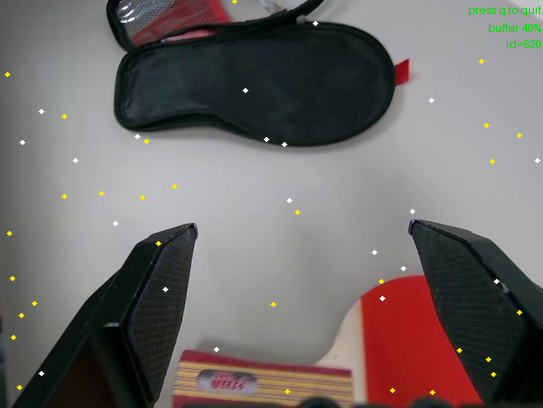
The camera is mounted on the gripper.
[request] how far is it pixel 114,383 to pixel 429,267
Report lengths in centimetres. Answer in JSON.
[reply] {"result_cm": 8.3}
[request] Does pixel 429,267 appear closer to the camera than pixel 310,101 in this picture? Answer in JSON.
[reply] {"result": true}
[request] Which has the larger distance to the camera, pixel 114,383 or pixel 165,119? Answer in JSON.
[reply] {"result": "pixel 165,119"}
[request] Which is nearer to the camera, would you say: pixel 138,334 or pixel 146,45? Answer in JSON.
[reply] {"result": "pixel 138,334"}
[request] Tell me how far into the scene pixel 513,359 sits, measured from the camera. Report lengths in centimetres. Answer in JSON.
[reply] {"result_cm": 6.1}
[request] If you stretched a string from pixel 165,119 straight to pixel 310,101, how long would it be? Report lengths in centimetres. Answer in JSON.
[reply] {"result_cm": 12.2}
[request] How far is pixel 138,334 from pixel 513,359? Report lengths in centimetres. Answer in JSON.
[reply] {"result_cm": 7.0}
